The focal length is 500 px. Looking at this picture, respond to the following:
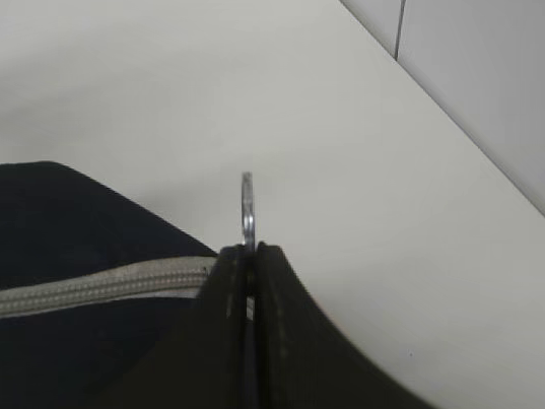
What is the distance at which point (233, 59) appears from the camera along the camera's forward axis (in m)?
0.496

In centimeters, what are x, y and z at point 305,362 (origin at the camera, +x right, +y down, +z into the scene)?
(0.5, 2.3, 7.4)

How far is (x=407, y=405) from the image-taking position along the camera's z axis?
0.063 metres

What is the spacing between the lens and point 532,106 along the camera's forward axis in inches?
13.69

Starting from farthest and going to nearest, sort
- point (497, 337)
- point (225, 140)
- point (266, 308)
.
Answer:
point (225, 140) > point (497, 337) > point (266, 308)

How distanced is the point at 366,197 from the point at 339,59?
170 mm

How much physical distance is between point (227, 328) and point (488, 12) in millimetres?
351

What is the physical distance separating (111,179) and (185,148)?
67 mm

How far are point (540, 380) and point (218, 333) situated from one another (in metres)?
0.277

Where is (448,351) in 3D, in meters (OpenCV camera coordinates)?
(0.104, 0.087, 0.306)

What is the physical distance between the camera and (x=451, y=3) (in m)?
0.388

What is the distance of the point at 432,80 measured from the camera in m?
0.446

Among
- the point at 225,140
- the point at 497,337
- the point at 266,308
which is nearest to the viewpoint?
the point at 266,308

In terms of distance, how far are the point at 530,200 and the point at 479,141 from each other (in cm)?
6.2

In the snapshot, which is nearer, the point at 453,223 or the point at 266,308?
the point at 266,308

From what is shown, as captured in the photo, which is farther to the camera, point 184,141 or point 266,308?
point 184,141

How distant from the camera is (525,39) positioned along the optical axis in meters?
0.332

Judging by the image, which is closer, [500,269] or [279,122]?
[500,269]

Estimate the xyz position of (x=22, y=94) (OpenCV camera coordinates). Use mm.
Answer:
(-252, -110, 492)

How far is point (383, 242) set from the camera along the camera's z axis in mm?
357

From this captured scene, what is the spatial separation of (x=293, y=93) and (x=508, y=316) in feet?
0.832

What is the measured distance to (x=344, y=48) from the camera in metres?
0.491

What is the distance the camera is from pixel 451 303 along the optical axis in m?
0.326
